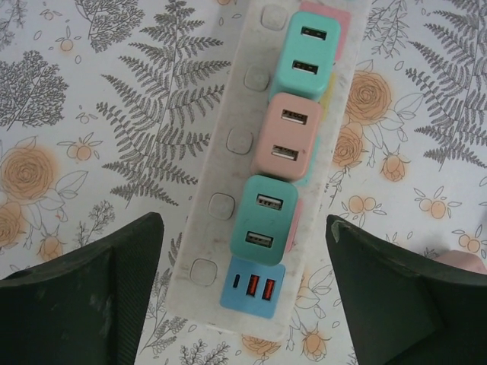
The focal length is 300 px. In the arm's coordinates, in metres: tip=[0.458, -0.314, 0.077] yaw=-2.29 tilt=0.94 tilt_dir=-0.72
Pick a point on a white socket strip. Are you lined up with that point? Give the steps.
White socket strip: at (193, 296)
Going straight down, the gripper lands at: (243, 220)
Offset right in the picture ≈ -0.029 m
Offset up in the picture ≈ -0.048 m
Picture right, in the arm's axes = (cos(yaw), sin(yaw)) = (cos(-2.29), sin(-2.29)) = (-0.659, -0.752)
Picture up, in the arm's axes = (-sin(yaw), cos(yaw)) = (0.752, -0.659)
Move = offset right · picture right + offset up · picture up = -0.029 · (-0.659, -0.752) + (-0.048) · (0.752, -0.659) = (-0.017, 0.053) m
New position = tip + move = (0.458, -0.314) + (-0.017, 0.053) = (0.441, -0.261) m
Distance to move = √((-0.017)² + 0.053²) = 0.056 m
Lined up (within 0.02 m)? 0.056 ≥ 0.02, so no
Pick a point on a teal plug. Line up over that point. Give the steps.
Teal plug: at (269, 199)
Going straight down, the gripper lands at: (243, 220)
Offset right in the picture ≈ 0.013 m
Offset up in the picture ≈ 0.010 m
Picture right, in the arm's axes = (cos(yaw), sin(yaw)) = (cos(-2.29), sin(-2.29)) = (-0.659, -0.752)
Picture up, in the arm's axes = (-sin(yaw), cos(yaw)) = (0.752, -0.659)
Move = offset right · picture right + offset up · picture up = 0.013 · (-0.659, -0.752) + 0.010 · (0.752, -0.659) = (-0.001, -0.016) m
New position = tip + move = (0.458, -0.314) + (-0.001, -0.016) = (0.457, -0.330) m
Distance to move = √((-0.001)² + (-0.016)²) = 0.016 m
Lined up before the move (within 0.02 m)? 0.016 < 0.02, so yes
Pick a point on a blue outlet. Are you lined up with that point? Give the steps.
Blue outlet: at (253, 285)
Going straight down, the gripper lands at: (243, 220)
Offset right in the picture ≈ 0.006 m
Offset up in the picture ≈ -0.042 m
Picture right, in the arm's axes = (cos(yaw), sin(yaw)) = (cos(-2.29), sin(-2.29)) = (-0.659, -0.752)
Picture up, in the arm's axes = (-sin(yaw), cos(yaw)) = (0.752, -0.659)
Move = offset right · picture right + offset up · picture up = 0.006 · (-0.659, -0.752) + (-0.042) · (0.752, -0.659) = (-0.036, 0.023) m
New position = tip + move = (0.458, -0.314) + (-0.036, 0.023) = (0.422, -0.291) m
Distance to move = √((-0.036)² + 0.023²) = 0.043 m
Lined up (within 0.02 m)? 0.043 ≥ 0.02, so no
